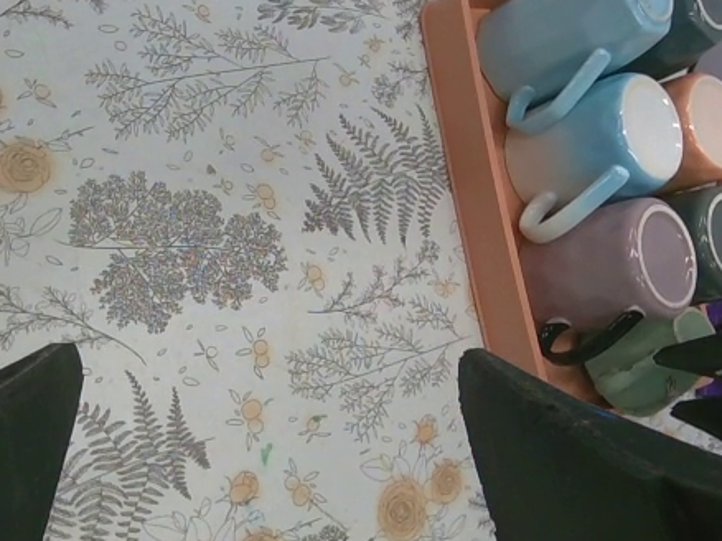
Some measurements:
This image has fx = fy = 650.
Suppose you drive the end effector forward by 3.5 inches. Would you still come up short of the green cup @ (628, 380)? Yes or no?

Yes.

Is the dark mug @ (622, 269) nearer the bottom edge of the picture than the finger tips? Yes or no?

No.

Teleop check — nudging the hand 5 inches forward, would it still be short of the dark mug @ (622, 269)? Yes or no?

Yes.

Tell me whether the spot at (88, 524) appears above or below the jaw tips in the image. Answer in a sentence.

In the image, the spot at (88, 524) is below the jaw tips.

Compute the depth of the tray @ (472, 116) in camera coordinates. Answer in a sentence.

That's 18.1 inches.

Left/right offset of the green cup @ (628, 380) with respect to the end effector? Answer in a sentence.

It's 9.8 inches right.

